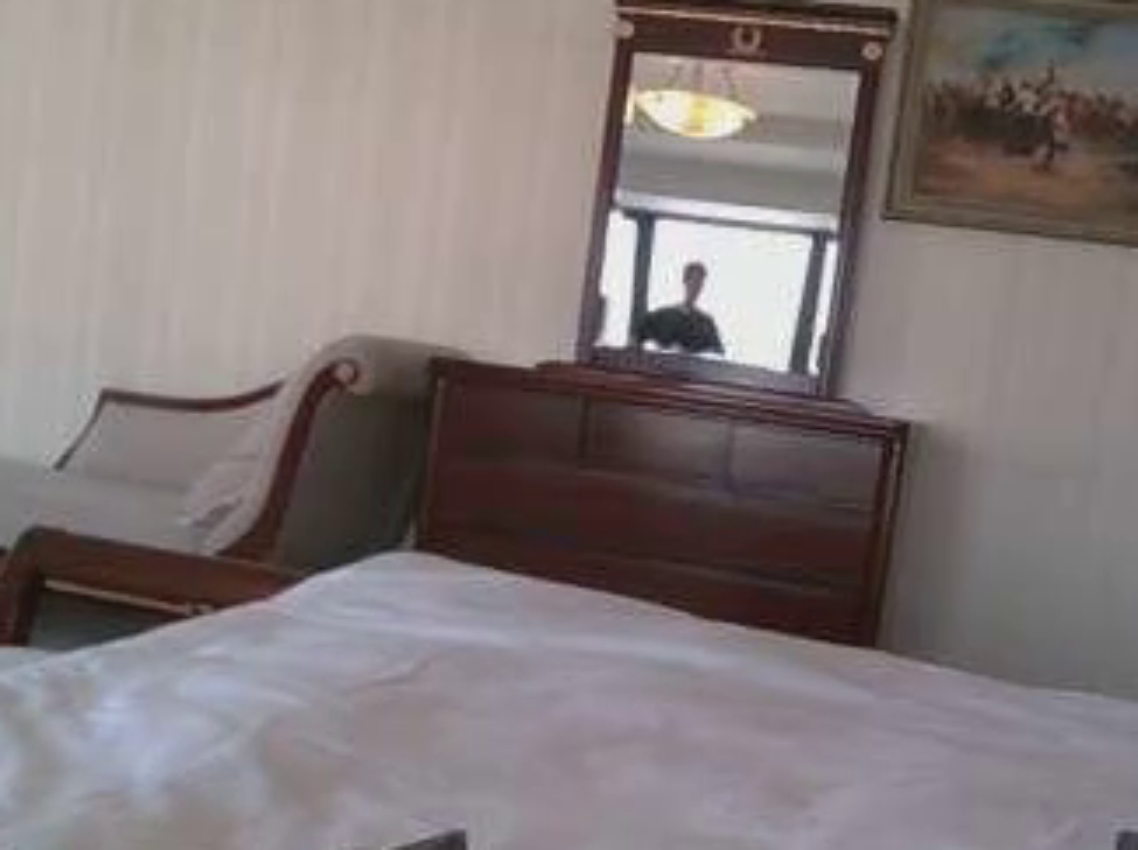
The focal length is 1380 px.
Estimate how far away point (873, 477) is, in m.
3.130
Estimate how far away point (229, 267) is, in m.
3.898
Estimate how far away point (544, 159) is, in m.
3.696
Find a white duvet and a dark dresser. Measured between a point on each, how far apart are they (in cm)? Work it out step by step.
White duvet: pixel (688, 795), depth: about 97.8 cm
Dark dresser: pixel (726, 501), depth: about 319.4 cm
Difference in the image plane: about 27.9 cm
Depth difference = 319.4 - 97.8 = 221.6 cm
Total distance = sqrt(difference in the image plane^2 + depth difference^2) = sqrt(27.9^2 + 221.6^2) = 223.3 cm
